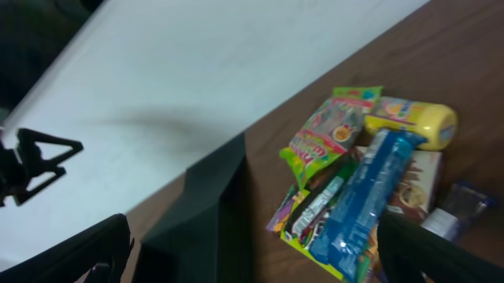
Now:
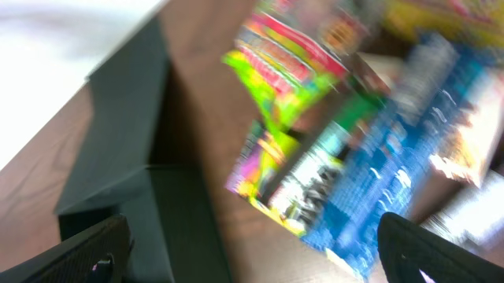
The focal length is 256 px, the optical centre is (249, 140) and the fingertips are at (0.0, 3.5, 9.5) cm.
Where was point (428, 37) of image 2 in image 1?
[381, 129]
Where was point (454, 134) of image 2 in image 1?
[410, 183]
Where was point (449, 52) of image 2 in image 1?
[389, 134]
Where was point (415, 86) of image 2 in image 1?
[372, 147]
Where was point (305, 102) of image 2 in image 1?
[321, 167]
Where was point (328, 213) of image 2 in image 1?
[327, 225]
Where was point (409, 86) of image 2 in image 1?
[370, 148]
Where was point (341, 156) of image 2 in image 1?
[338, 193]
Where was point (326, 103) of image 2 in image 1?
[333, 168]
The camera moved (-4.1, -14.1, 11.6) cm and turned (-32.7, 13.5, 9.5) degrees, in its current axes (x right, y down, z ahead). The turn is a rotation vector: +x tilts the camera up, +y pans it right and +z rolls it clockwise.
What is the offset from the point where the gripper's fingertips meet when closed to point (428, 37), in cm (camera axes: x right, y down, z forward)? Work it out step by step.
In image 1: (381, 129)
Lens distortion: small
Corrected for the turn = (381, 129) rotated by (32.7, -13.5, -9.5) degrees = (314, -52)
Disparity in x = 314 − 428 = -114 px
Pixels from centre = 314 − 249 = 65 px
Depth = (focal length × move right − pixels from centre × move ahead) ÷ disparity = (256 × (-4.1) − 65 × 11.6) ÷ (-114) = (-1049.6 − 754) ÷ (-114) = -1803.6 ÷ (-114) = 15.8 cm
Right of the camera ≈ 11.1 cm
Down from the camera ≈ -6.5 cm
Offset = (right, down, depth) − fingertips = (11.1, -6.5, 15.8) − (0.0, 3.5, 9.5) = (11.1, -10.0, 6.3) cm
Is that point where the fingertips would close? no
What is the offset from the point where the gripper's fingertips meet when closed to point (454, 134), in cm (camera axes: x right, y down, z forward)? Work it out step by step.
In image 1: (410, 183)
Lens distortion: small
Corrected for the turn = (410, 183) rotated by (32.7, -13.5, -9.5) degrees = (338, 11)
Disparity in y = 11 − 134 = -123 px
Pixels from centre = 11 − 140 = -129 px
Depth = (focal length × move down − pixels from centre × move ahead) ÷ disparity = (256 × (-14.1) − (-129) × 11.6) ÷ (-123) = (-3609.6 − (-1496.4)) ÷ (-123) = -2113.2 ÷ (-123) = 17.2 cm
Right of the camera = (x − centre x) × depth ÷ focal length = (454 − 249) × 17.2 ÷ 256 = 13.8 cm
Down from the camera = (y − centre y) × depth ÷ focal length = (134 − 140) × 17.2 ÷ 256 = -0.4 cm
Offset = (right, down, depth) − fingertips = (13.8, -0.4, 17.2) − (0.0, 3.5, 9.5) = (13.8, -3.9, 7.7) cm
Is that point where the fingertips would close? no
